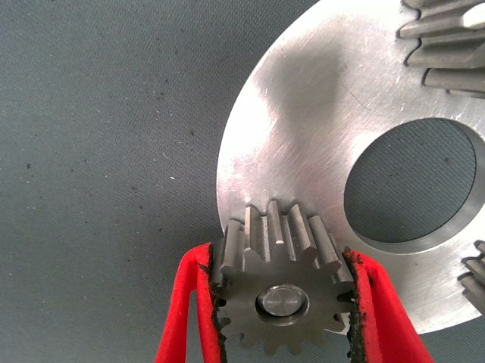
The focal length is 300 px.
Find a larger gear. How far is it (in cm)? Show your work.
Pixel: (282, 276)
Edges: (214, 279), (351, 275)
Span in pixels = √((351 − 214)² + (279 − 275)²) = 137 px
Real span ≈ 3.8 cm
Depth = focal length × real span ÷ span in pixels = 300 × 3.8 ÷ 137 = 8.3 cm
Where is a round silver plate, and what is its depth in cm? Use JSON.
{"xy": [332, 86], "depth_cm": 9.0}
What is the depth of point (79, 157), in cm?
10.4
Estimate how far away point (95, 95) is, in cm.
9.6
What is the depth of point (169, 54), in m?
0.092
